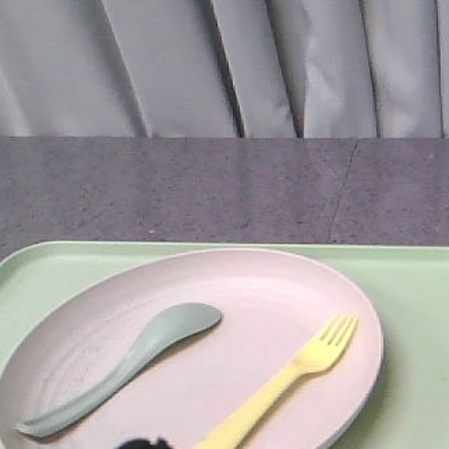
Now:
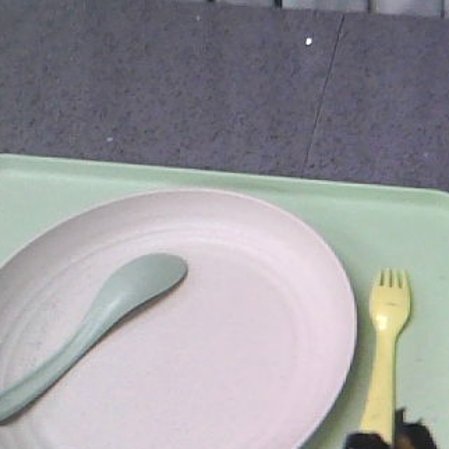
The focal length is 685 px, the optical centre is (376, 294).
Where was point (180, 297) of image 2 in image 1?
[215, 338]
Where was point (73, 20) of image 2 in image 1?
[121, 153]
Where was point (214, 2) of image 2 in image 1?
[244, 137]
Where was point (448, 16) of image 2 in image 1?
[447, 136]
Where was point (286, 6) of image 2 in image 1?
[307, 136]
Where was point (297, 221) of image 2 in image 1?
[323, 267]
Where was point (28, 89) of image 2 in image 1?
[80, 201]
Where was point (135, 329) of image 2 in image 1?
[172, 367]
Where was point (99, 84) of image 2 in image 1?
[143, 195]
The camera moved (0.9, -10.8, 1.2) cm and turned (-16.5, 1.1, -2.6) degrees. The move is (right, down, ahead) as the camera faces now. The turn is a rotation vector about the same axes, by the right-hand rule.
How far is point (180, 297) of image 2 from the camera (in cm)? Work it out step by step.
In image 1: (215, 338)
Lens distortion: small
Without the rotation = (215, 338) rotated by (16.5, -1.1, 2.6) degrees = (199, 130)
Disparity in y = 130 - 297 = -167 px
Pixels from centre = 130 - 294 = -164 px
Depth = (focal length * move down - pixels from centre * move ahead) / disparity = (685 * (-10.8) - (-164) * 1.2) / (-167) = (-7398 - (-196.8)) / (-167) = -7201.2 / (-167) = 43.1 cm
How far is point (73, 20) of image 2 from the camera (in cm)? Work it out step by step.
In image 1: (121, 153)
Lens distortion: small
Without the rotation = (121, 153) rotated by (16.5, -1.1, 2.6) degrees = (88, -88)
Disparity in y = -88 - 20 = -108 px
Pixels from centre = -88 - 294 = -382 px
Depth = (focal length * move down - pixels from centre * move ahead) / disparity = (685 * (-10.8) - (-382) * 1.2) / (-108) = (-7398 - (-458.4)) / (-108) = -6939.6 / (-108) = 64.3 cm
